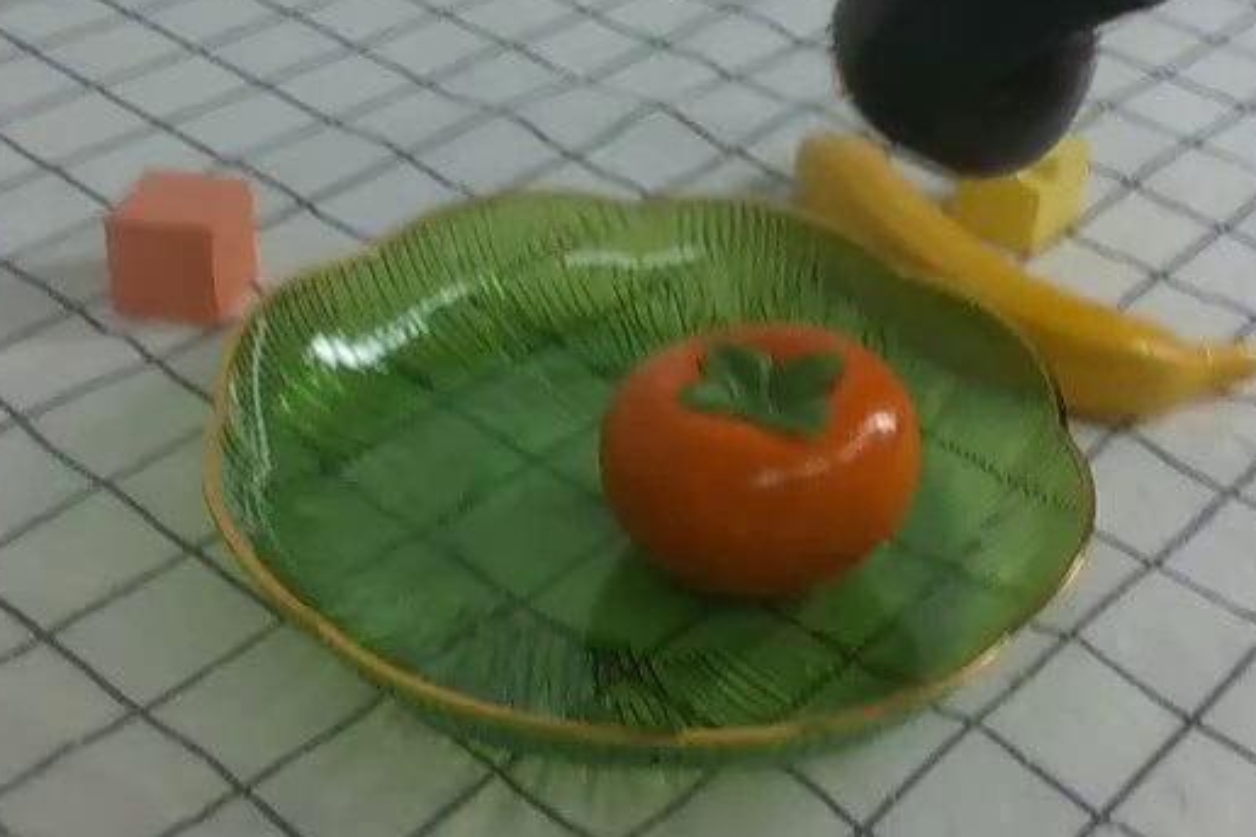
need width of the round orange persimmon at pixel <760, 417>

roughly 0.087 metres

